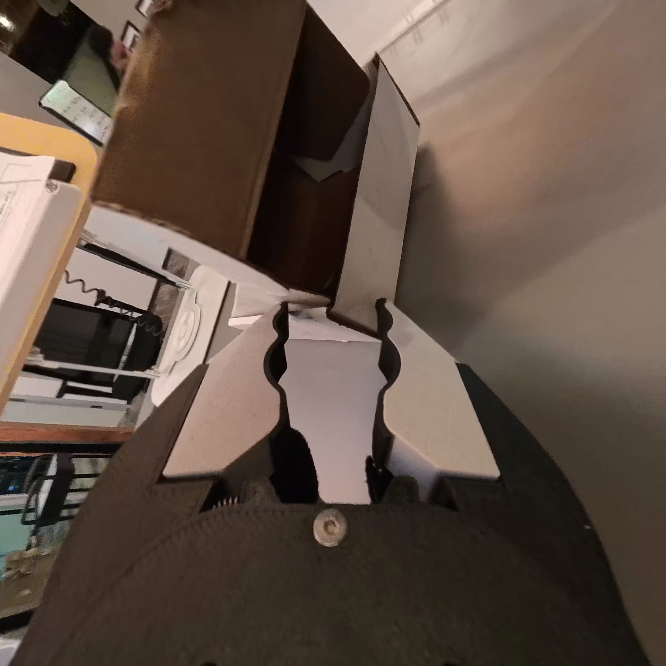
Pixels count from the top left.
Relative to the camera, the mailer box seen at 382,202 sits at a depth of 155 millimeters.
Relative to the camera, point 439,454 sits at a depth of 65 millimeters.
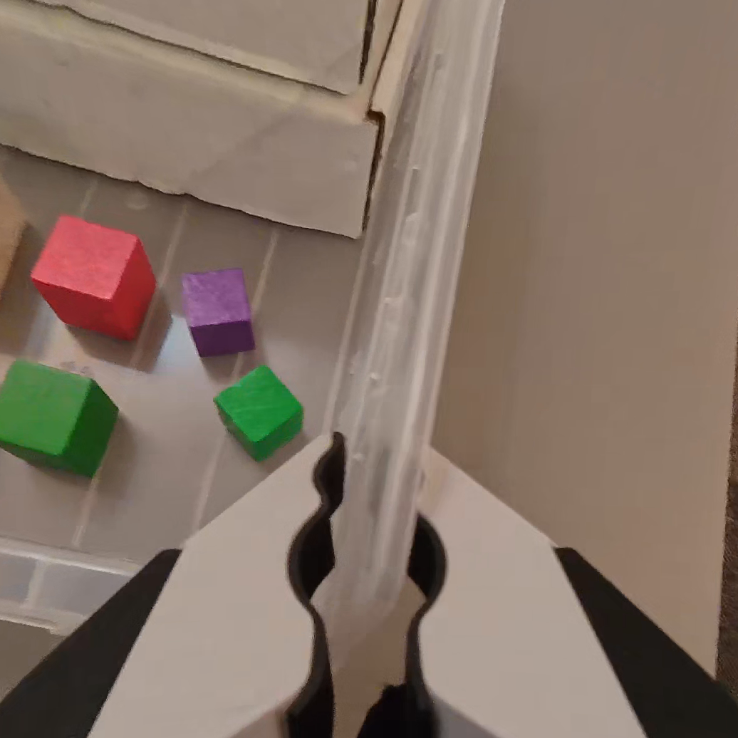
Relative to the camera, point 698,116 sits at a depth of 293 millimeters.
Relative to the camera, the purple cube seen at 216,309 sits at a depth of 198 millimeters.
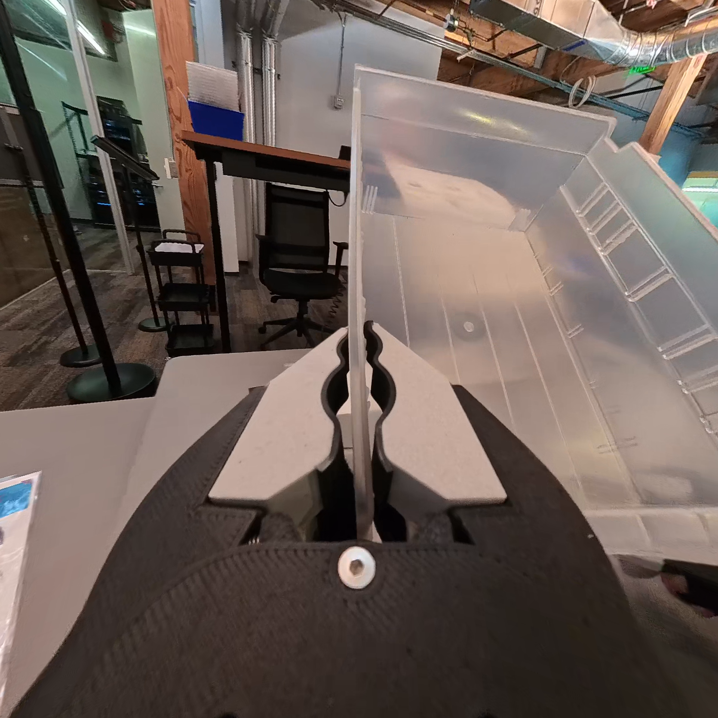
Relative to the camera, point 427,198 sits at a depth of 287 millimeters.
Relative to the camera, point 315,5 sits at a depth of 3305 millimeters.
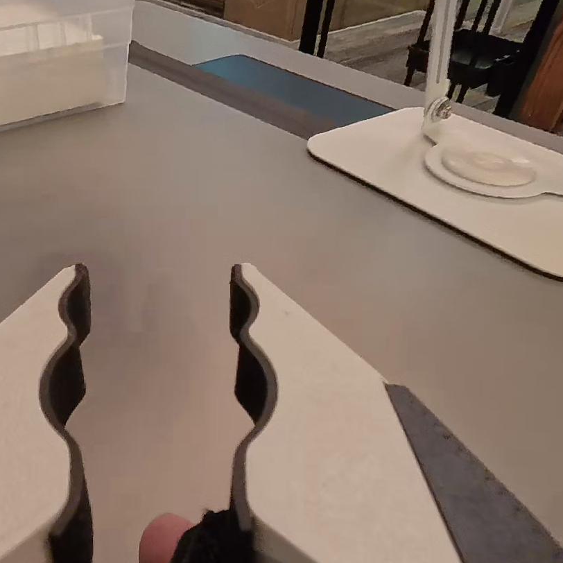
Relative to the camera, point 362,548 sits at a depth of 69 millimeters.
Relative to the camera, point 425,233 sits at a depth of 386 millimeters.
